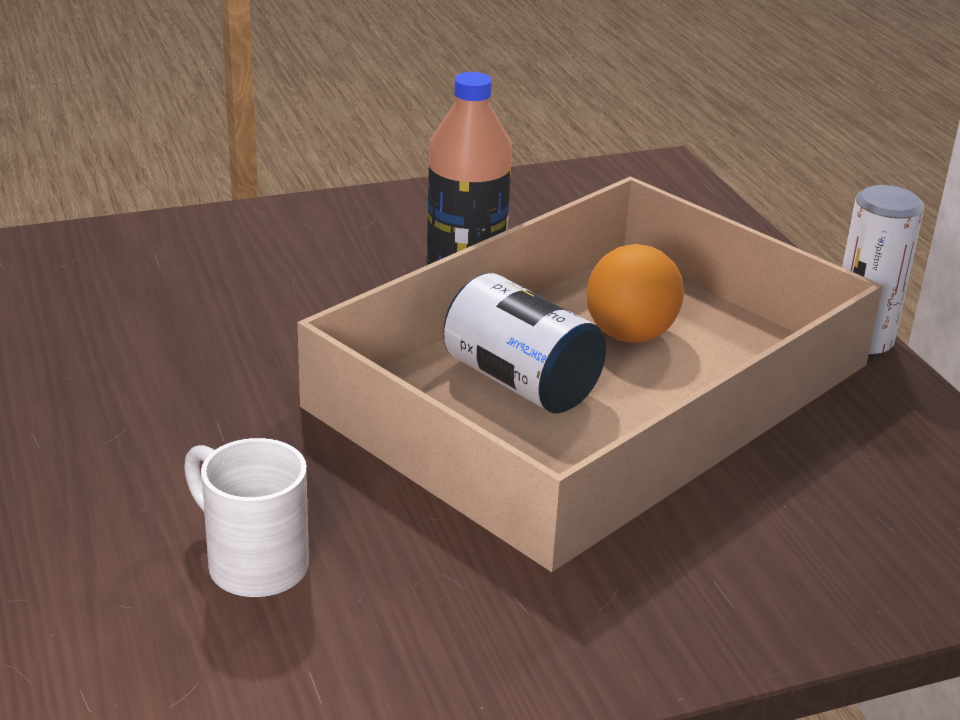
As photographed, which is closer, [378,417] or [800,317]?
[378,417]

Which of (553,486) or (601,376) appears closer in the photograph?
(553,486)

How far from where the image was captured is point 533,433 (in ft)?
3.63

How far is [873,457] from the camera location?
1102mm

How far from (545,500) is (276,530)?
17.2 cm

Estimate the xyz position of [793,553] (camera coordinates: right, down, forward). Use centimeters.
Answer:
(21.2, 13.1, 100.4)

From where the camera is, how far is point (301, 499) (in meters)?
0.93

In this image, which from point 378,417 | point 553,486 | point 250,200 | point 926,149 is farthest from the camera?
point 926,149

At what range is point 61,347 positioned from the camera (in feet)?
3.89

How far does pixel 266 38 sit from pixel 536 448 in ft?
11.08

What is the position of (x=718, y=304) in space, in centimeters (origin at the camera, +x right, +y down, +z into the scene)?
(20.6, -4.8, 127.9)

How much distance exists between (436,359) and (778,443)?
27.6 cm

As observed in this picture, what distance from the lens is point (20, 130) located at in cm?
365.5

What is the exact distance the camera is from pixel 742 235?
1.25 metres

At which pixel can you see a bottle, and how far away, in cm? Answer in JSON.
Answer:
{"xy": [467, 172], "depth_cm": 120.9}

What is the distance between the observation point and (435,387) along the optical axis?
1.15 metres

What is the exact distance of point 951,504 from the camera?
3.467 ft

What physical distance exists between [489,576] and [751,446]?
25.1 centimetres
